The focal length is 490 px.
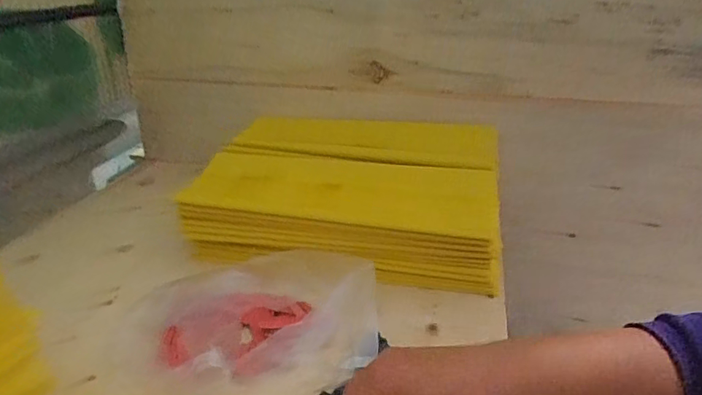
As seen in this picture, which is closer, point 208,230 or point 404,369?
point 404,369

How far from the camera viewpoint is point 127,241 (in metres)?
0.644

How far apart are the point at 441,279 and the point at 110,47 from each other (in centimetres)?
66.8

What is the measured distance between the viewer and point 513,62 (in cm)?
66.5

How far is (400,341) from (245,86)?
0.530 m

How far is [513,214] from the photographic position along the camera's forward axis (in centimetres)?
77.7

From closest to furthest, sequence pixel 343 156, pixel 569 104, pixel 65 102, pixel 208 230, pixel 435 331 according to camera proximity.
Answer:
pixel 435 331, pixel 208 230, pixel 343 156, pixel 569 104, pixel 65 102

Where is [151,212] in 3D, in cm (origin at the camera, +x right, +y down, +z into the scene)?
(-29.4, 2.2, 71.9)

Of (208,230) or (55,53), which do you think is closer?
(208,230)

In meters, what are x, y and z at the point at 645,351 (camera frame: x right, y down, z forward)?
(0.189, 0.099, 0.311)

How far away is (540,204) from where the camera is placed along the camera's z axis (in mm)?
771

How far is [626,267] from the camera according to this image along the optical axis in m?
0.797

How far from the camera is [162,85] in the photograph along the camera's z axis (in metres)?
0.877

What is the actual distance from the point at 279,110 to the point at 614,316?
2.218ft

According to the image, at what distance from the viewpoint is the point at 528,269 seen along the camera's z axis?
31.78 inches

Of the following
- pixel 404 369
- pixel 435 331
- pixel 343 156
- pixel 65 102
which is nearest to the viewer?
pixel 404 369

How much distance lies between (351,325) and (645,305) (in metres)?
0.592

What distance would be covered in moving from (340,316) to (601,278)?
544 millimetres

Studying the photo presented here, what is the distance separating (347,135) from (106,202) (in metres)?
0.382

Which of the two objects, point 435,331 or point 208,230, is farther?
point 208,230

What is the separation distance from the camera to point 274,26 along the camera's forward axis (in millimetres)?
709

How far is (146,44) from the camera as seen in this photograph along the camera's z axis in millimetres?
884

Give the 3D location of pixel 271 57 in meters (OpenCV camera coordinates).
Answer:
(-0.123, -0.216, 0.754)
